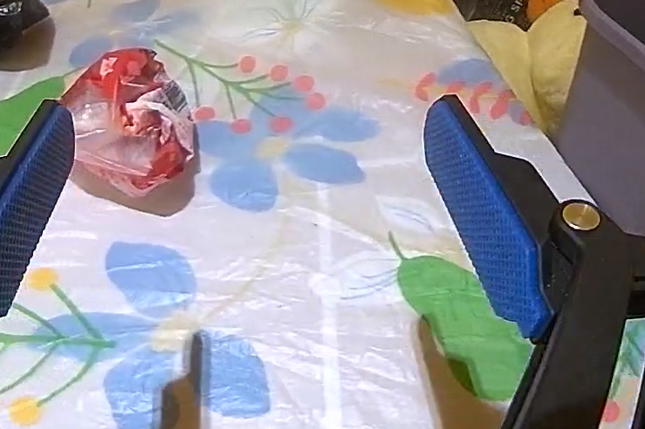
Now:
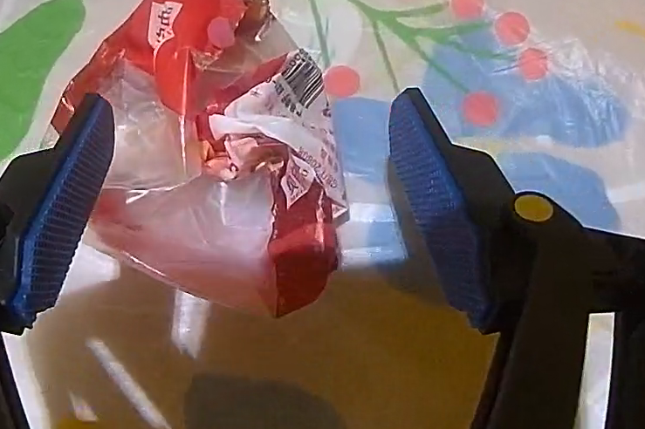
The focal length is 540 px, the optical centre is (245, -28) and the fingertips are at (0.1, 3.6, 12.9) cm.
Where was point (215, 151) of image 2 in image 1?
[128, 121]
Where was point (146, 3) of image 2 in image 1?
[99, 60]
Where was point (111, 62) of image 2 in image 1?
[82, 85]
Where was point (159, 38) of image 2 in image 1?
[105, 72]
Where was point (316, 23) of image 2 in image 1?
[194, 88]
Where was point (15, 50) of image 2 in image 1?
[21, 103]
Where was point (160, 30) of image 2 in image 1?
[105, 69]
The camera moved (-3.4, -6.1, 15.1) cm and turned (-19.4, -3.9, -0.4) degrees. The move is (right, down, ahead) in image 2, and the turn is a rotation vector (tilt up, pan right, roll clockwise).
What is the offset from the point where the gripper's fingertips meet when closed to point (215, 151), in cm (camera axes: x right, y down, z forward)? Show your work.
In image 1: (128, 121)
Lens distortion: small
With the camera's turn undone = (128, 121) rotated by (19.4, 3.9, 0.4) degrees = (169, -67)
Shift in y = -67 − 151 = -218 px
Pixels from centre = -67 − (-28) = -39 px
Depth = (focal length × move down − pixels from centre × move ahead) ÷ shift = (540 × (-6.1) − (-39) × 15.1) ÷ (-218) = (-3294 − (-588.9)) ÷ (-218) = -2705.1 ÷ (-218) = 12.4 cm
Right of the camera ≈ -0.7 cm
Down from the camera ≈ 4.3 cm
Offset = (right, down, depth) − fingertips = (-0.7, 4.3, 12.4) − (0.1, 3.6, 12.9) = (-0.8, 0.7, -0.5) cm
If I closed now, would that point be between the fingertips? yes
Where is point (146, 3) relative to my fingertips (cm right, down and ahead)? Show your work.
In image 1: (99, 60)
Lens distortion: small
With the camera's turn undone = (99, 60) rotated by (19.4, 3.9, 0.4) degrees = (138, -126)
Shift in y = -126 − 3 = -129 px
Pixels from centre = -126 − (-28) = -98 px
Depth = (focal length × move down − pixels from centre × move ahead) ÷ shift = (540 × (-6.1) − (-98) × 15.1) ÷ (-129) = (-3294 − (-1479.8)) ÷ (-129) = -1814.2 ÷ (-129) = 14.1 cm
Right of the camera = (x − centre x) × depth ÷ focal length = (146 − 245) × 14.1 ÷ 540 = -2.6 cm
Down from the camera = (y − centre y) × depth ÷ focal length = (3 − (-28)) × 14.1 ÷ 540 = 0.8 cm
Offset = (right, down, depth) − fingertips = (-2.6, 0.8, 14.1) − (0.1, 3.6, 12.9) = (-2.7, -2.8, 1.2) cm
If I closed now, would that point be between the fingertips? no
